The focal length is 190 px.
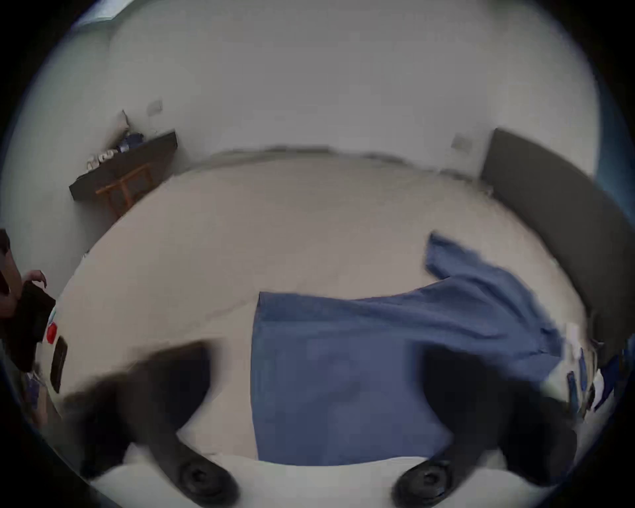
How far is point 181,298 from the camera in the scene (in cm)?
28.6

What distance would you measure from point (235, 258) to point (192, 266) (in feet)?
0.335

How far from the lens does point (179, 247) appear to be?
1.314 feet

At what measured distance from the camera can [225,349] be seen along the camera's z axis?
0.229m

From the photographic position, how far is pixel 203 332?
0.796 feet

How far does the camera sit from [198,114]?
0.851 meters

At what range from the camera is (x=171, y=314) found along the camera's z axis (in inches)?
10.03

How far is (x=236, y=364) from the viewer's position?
21.4cm

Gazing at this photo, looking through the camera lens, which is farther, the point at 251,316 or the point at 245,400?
the point at 251,316

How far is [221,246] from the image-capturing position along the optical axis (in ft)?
1.376

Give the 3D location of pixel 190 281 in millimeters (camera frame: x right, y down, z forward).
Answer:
(-257, 53, 320)

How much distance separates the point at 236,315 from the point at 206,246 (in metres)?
0.229

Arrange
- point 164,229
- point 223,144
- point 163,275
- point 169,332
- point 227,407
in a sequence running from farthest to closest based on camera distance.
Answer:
1. point 223,144
2. point 164,229
3. point 163,275
4. point 169,332
5. point 227,407

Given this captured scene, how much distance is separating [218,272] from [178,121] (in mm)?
1346

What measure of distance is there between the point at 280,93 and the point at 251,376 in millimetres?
1260

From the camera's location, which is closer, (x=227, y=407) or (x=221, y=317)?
(x=227, y=407)

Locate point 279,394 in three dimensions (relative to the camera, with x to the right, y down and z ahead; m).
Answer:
(-0.038, 0.138, 0.150)

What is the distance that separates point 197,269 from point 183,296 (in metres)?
0.078

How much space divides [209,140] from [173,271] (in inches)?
43.62

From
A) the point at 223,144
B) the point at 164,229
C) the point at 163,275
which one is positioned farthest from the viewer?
the point at 223,144

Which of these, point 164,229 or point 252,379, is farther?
point 164,229

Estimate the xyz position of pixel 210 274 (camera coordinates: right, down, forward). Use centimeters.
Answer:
(-22.0, 4.0, 34.3)

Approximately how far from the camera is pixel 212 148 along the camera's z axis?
3.325ft
